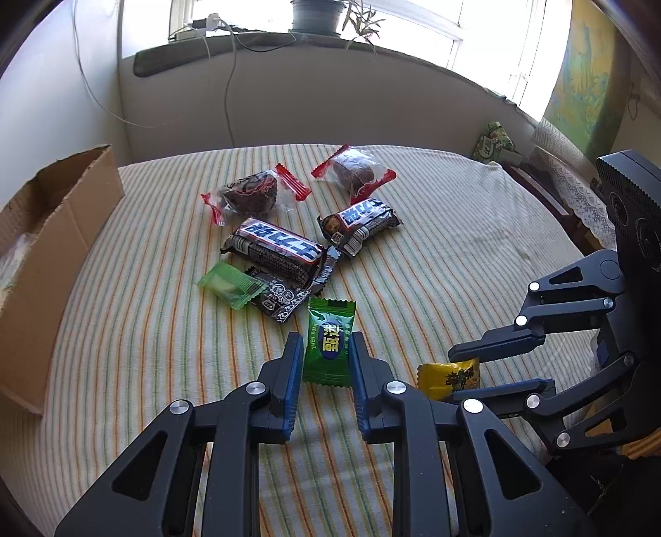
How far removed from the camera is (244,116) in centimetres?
52.6

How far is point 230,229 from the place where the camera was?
192 millimetres

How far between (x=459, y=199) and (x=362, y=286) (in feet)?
0.676

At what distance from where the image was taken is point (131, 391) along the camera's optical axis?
9.8 centimetres

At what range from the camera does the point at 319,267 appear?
0.165 metres

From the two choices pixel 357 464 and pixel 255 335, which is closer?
pixel 357 464

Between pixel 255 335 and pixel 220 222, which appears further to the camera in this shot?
pixel 220 222

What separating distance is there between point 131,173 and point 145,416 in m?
0.297

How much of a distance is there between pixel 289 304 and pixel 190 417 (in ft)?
0.295

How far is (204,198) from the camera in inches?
7.66

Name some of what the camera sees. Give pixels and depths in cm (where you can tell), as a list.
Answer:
- green candy (329, 345): 12.1 cm
- open cardboard box (54, 231)
- dark chocolate bar (277, 248): 15.8 cm
- pale green sweet (231, 285): 14.6 cm
- small black patterned packet (281, 298): 14.6 cm
- striped cloth (165, 343): 12.2 cm

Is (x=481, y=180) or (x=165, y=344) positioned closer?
(x=165, y=344)

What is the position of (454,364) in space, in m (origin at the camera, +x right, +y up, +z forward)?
(0.071, -0.049, 0.120)

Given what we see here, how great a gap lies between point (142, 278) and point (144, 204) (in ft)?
0.337

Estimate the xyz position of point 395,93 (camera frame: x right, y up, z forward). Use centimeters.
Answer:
(20.1, 51.9, 57.2)

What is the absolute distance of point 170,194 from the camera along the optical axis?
0.215m

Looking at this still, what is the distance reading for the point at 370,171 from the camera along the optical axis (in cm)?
21.9

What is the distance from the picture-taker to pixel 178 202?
0.207m
